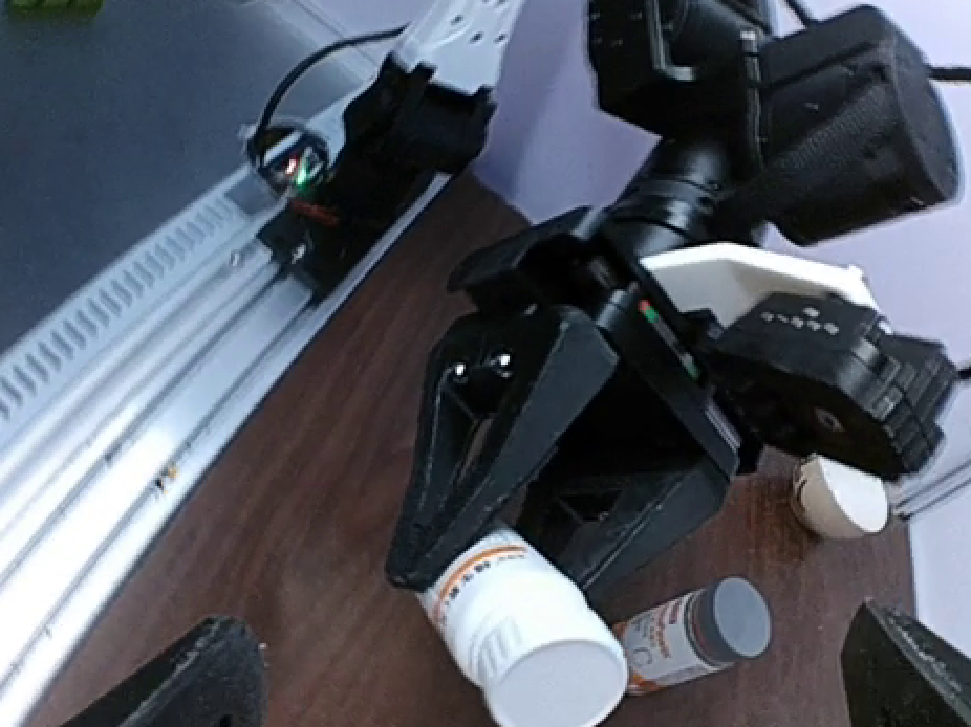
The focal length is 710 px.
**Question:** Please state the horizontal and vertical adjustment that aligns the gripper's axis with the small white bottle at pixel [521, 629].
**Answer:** 0.6cm left; 3.1cm down

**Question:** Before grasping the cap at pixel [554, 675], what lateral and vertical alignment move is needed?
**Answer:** 0.1cm right; 3.8cm down

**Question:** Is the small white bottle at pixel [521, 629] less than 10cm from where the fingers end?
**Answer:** Yes

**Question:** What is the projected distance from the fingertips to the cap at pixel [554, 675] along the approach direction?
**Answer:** 2.4cm

